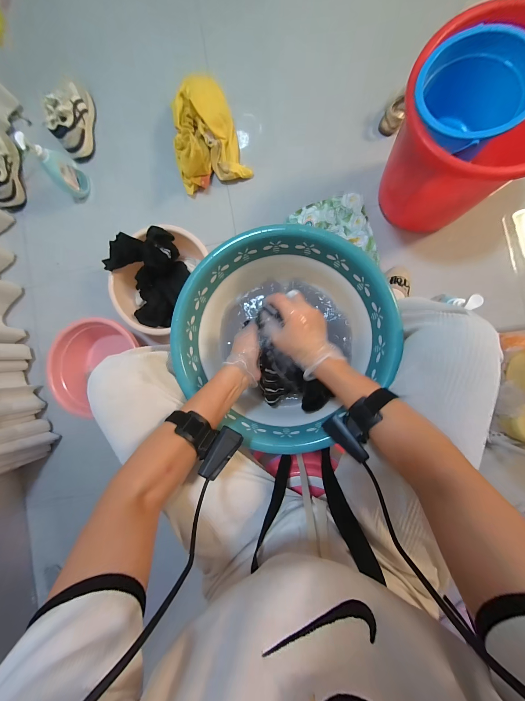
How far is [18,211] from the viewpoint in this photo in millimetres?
949

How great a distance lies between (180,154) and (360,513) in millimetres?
1059

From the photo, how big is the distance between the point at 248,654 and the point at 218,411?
0.762ft

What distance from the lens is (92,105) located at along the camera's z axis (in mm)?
907

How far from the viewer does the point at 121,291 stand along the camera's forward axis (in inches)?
30.64

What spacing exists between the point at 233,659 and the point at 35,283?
1.228 meters

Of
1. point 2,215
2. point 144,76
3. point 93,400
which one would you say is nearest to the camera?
point 93,400

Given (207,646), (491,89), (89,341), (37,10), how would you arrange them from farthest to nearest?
1. (37,10)
2. (89,341)
3. (491,89)
4. (207,646)

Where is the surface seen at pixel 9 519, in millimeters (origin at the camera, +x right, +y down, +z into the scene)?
(-940, 624, 894)

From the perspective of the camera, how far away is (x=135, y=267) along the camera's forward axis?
0.810 m

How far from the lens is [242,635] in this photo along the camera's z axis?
6.96 inches

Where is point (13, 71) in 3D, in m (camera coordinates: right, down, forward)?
(-1.081, -1.208, 1.047)

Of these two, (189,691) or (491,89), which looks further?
(491,89)

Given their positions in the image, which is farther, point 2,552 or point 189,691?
point 2,552

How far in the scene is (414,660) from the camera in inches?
6.35

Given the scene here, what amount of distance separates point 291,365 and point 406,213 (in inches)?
26.14

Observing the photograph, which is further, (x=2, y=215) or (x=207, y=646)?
(x=2, y=215)

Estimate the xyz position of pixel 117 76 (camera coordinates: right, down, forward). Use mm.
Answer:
(-776, -1465, 1290)

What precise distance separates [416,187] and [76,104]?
1175mm

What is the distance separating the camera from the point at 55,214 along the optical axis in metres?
0.922

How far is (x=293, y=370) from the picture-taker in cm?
40.0

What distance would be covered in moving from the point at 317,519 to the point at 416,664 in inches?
8.51

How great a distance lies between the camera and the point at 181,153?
77.6 centimetres
